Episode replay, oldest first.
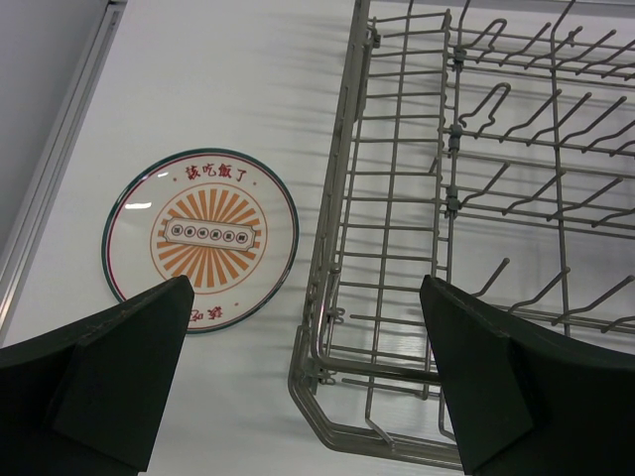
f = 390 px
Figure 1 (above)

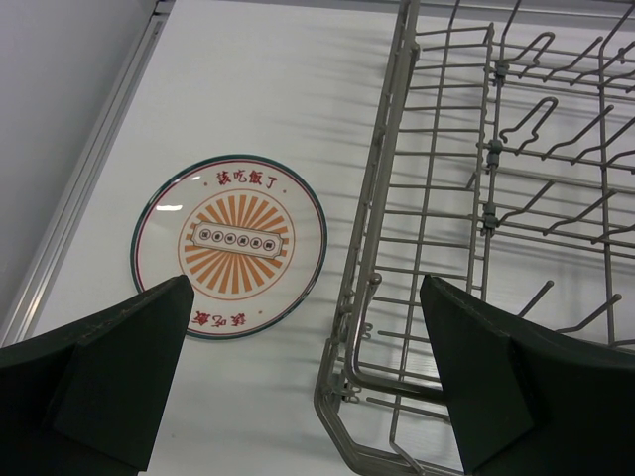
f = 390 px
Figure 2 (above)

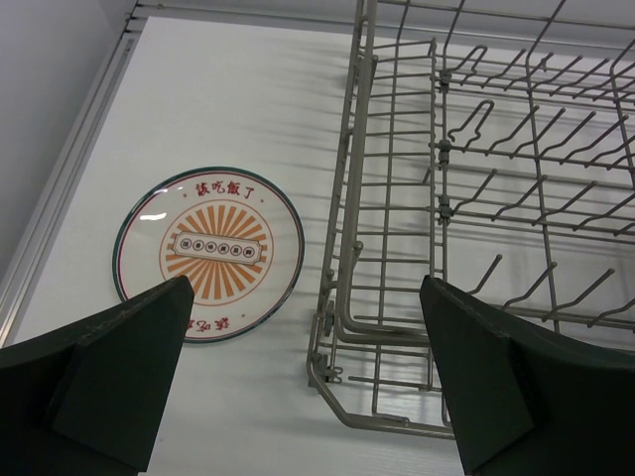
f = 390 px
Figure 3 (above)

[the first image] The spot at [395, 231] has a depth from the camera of 40.2 cm.
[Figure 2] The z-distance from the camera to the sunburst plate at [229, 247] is 40.0 cm.
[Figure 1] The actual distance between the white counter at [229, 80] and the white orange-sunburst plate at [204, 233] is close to 20.1 cm.
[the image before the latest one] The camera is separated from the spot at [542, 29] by 48.3 cm.
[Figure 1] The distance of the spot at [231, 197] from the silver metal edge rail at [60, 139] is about 24.4 cm.
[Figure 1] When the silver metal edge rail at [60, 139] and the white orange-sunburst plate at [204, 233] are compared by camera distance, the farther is the silver metal edge rail.
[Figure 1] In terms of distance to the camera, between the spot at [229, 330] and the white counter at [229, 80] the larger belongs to the white counter at [229, 80].
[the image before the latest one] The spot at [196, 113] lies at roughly 47.0 cm from the camera.
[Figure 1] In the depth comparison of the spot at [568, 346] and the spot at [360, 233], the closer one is the spot at [568, 346].
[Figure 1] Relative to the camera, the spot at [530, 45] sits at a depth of 46.3 cm.
